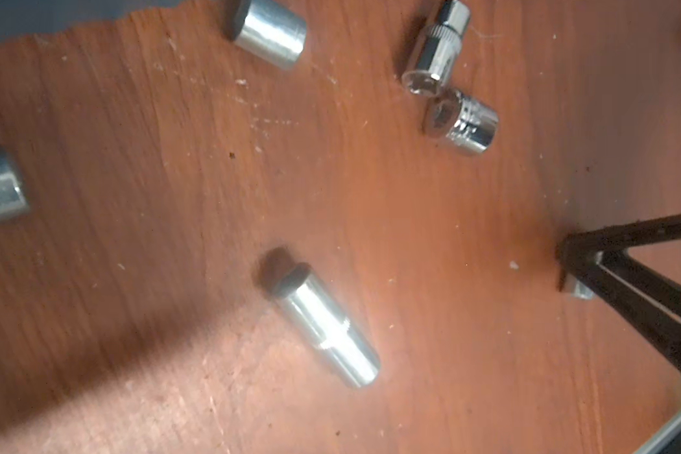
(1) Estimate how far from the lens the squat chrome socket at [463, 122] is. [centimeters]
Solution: roughly 16.6 cm
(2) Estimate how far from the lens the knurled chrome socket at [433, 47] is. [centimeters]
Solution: roughly 16.0 cm
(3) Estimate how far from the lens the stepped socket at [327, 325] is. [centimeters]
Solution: roughly 15.3 cm
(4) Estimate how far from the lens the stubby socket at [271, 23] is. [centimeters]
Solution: roughly 13.2 cm
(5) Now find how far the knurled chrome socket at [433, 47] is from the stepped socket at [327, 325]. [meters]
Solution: roughly 0.103 m
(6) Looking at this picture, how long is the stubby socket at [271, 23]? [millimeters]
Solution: roughly 23 mm
